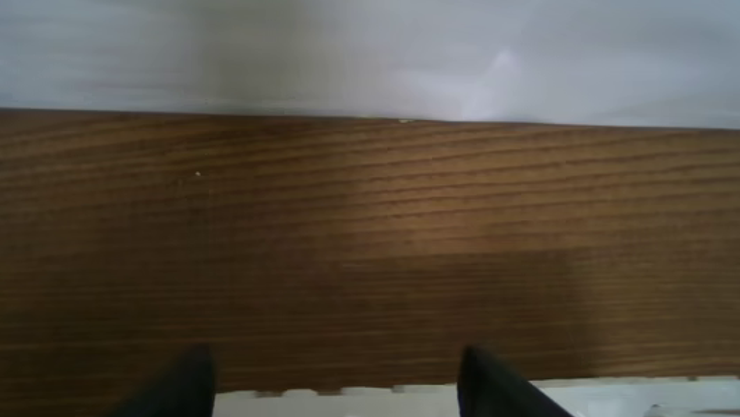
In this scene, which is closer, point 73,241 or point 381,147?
point 73,241

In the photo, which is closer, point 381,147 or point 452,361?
point 452,361

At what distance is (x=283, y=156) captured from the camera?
9.64 inches

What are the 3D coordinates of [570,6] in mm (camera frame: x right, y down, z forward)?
(86, -87, 200)

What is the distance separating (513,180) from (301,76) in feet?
0.43

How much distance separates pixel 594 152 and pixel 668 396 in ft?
0.44

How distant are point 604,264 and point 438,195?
3.75 inches

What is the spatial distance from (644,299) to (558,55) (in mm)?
134

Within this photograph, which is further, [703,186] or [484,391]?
[703,186]

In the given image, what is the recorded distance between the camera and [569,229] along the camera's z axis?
0.26 metres

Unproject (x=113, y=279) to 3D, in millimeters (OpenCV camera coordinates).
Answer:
(-124, 34, 208)

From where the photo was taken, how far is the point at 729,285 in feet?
0.85

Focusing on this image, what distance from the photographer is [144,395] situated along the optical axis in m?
0.07

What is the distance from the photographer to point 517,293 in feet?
0.78

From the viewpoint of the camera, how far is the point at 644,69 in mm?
242

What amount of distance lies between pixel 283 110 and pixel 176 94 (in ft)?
0.19

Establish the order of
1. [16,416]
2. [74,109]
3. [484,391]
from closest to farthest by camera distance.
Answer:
1. [484,391]
2. [16,416]
3. [74,109]

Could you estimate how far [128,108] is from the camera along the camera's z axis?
239 mm

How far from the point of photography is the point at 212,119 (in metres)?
0.25

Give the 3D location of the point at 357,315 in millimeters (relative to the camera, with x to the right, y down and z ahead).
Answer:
(-6, 52, 220)

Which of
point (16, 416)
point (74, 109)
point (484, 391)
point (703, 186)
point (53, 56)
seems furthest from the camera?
point (703, 186)

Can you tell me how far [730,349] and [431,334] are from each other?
156mm

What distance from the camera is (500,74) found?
23.9 centimetres
